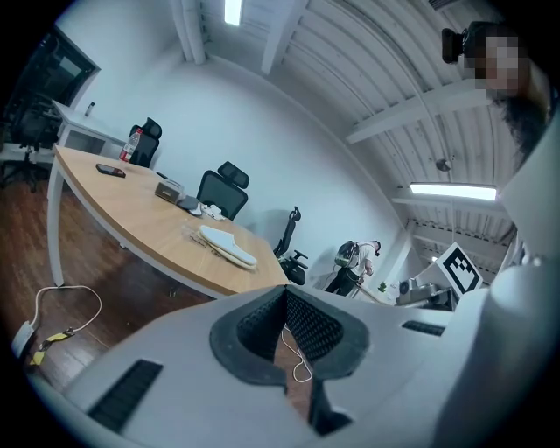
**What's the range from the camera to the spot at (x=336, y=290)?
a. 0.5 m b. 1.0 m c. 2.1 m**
c. 2.1 m

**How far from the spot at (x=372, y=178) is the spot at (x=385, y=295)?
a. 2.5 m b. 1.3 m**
a. 2.5 m

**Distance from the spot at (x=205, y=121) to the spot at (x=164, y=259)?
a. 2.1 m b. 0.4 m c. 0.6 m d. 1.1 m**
a. 2.1 m

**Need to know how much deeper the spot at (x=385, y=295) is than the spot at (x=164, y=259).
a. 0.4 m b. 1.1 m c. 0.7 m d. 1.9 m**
d. 1.9 m

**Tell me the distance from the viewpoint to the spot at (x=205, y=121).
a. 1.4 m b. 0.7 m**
a. 1.4 m

